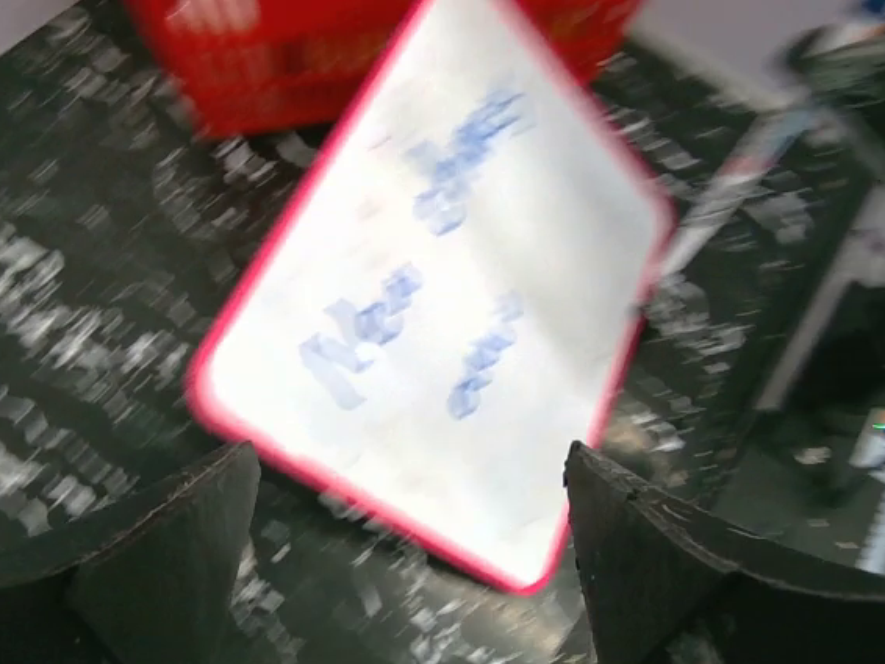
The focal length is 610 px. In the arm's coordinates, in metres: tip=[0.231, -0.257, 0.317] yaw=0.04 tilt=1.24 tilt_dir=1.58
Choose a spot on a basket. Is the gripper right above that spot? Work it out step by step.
Basket: at (260, 64)
Spot straight below the gripper: (373, 560)
Error right in the image ≈ -0.104 m
Error up in the image ≈ 0.364 m
Image right, in the arm's axes = (cos(yaw), sin(yaw)) = (cos(0.04), sin(0.04)) = (0.999, 0.040)
Image up, in the arm's axes = (-sin(yaw), cos(yaw)) = (-0.040, 0.999)
Move = error right * image right + error up * image up = -0.104 * (0.999, 0.040) + 0.364 * (-0.040, 0.999) = (-0.118, 0.359) m
Target = tip + move = (0.231, -0.257) + (-0.118, 0.359) = (0.113, 0.102) m
Length of the move = sqrt((-0.118)^2 + 0.359^2) = 0.378 m
Lined up (within 0.02 m)? 0.378 >= 0.02, so no
